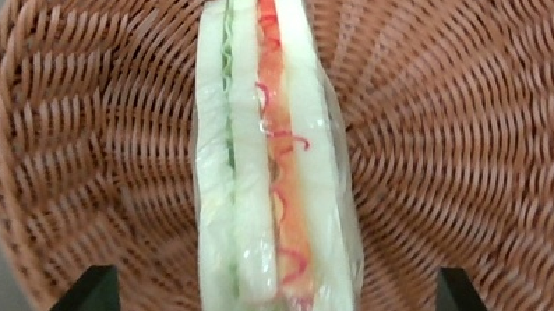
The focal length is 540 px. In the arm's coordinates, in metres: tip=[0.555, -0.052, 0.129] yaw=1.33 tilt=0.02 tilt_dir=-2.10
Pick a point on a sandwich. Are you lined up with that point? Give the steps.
Sandwich: at (274, 186)
Where the gripper would land: (283, 268)
Gap right in the picture ≈ -0.004 m
Gap up in the picture ≈ 0.021 m
Picture right, in the arm's axes = (cos(yaw), sin(yaw)) = (cos(1.33), sin(1.33)) = (0.238, 0.971)
Picture up, in the arm's axes = (-sin(yaw), cos(yaw)) = (-0.971, 0.238)
Move = gap right * picture right + gap up * picture up = -0.004 * (0.238, 0.971) + 0.021 * (-0.971, 0.238) = (-0.021, 0.001) m
New position = tip + move = (0.555, -0.052) + (-0.021, 0.001) = (0.534, -0.051) m
Distance to move = sqrt((-0.021)^2 + 0.001^2) = 0.021 m
Lined up (within 0.02 m)? 0.021 >= 0.02, so no
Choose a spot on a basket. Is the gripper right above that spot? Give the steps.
Basket: at (500, 112)
Where the gripper would land: (283, 268)
Gap right in the picture ≈ 0.100 m
Gap up in the picture ≈ 0.029 m
Picture right, in the arm's axes = (cos(yaw), sin(yaw)) = (cos(1.33), sin(1.33)) = (0.238, 0.971)
Picture up, in the arm's axes = (-sin(yaw), cos(yaw)) = (-0.971, 0.238)
Move = gap right * picture right + gap up * picture up = 0.100 * (0.238, 0.971) + 0.029 * (-0.971, 0.238) = (-0.004, 0.104) m
New position = tip + move = (0.555, -0.052) + (-0.004, 0.104) = (0.551, 0.052) m
Distance to move = sqrt((-0.004)^2 + 0.104^2) = 0.104 m
Lined up (within 0.02 m)? 0.104 >= 0.02, so no
